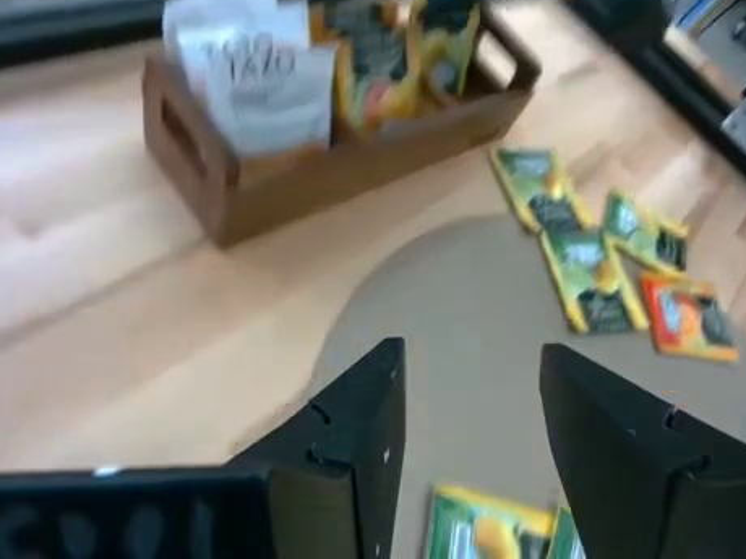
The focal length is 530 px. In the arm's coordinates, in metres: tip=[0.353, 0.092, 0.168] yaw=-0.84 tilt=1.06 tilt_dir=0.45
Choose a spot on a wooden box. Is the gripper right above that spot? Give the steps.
Wooden box: pixel (245, 195)
Spot straight below the gripper: (295, 516)
Gap right in the picture ≈ -0.056 m
Gap up in the picture ≈ 0.127 m
Picture right, in the arm's axes = (cos(yaw), sin(yaw)) = (cos(-0.84), sin(-0.84)) = (0.667, -0.745)
Picture up, in the arm's axes = (-sin(yaw), cos(yaw)) = (0.745, 0.667)
Move = gap right × picture right + gap up × picture up = -0.056 × (0.667, -0.745) + 0.127 × (0.745, 0.667) = (0.057, 0.126) m
Target = tip + move = (0.353, 0.092) + (0.057, 0.126) = (0.410, 0.218) m
Distance to move = √(0.057² + 0.126²) = 0.138 m
Lined up (within 0.02 m)? 0.138 ≥ 0.02, so no
